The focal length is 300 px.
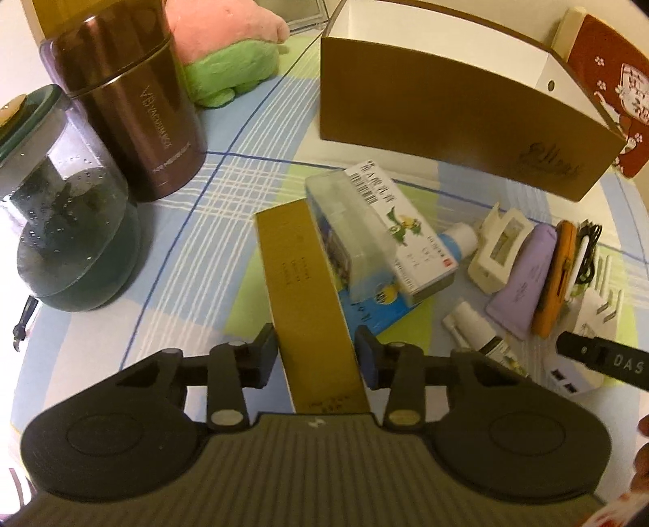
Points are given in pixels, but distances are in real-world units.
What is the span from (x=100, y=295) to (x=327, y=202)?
180 millimetres

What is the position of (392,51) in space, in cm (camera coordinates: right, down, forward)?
(6.1, -16.4, 19.4)

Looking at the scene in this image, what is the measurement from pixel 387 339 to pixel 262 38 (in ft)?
1.116

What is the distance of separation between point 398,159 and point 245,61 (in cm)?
20.5

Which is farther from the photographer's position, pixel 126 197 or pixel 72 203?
pixel 126 197

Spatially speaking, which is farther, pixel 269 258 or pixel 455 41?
pixel 455 41

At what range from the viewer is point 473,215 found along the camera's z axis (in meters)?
0.259

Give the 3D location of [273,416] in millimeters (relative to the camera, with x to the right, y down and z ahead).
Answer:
(-10, 36, 61)

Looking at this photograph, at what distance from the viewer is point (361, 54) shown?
203 mm

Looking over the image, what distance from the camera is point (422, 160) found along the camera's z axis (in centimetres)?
28.9

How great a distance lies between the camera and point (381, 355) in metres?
0.102

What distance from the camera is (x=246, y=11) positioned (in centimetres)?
24.7

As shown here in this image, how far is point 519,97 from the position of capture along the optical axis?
0.191m

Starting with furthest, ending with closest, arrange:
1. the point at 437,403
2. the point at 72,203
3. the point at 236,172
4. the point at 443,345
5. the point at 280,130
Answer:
the point at 280,130
the point at 236,172
the point at 443,345
the point at 437,403
the point at 72,203

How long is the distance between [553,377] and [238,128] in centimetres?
40.0

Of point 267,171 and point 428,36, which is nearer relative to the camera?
point 267,171

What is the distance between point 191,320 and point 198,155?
164 millimetres

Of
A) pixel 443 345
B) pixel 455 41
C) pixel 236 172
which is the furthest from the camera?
pixel 455 41

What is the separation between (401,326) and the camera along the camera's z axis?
0.208 meters

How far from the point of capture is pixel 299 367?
0.394ft

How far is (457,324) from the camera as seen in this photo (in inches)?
7.84

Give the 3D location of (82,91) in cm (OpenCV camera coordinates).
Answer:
(-16.7, -11.9, 14.1)

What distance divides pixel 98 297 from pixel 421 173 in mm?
308
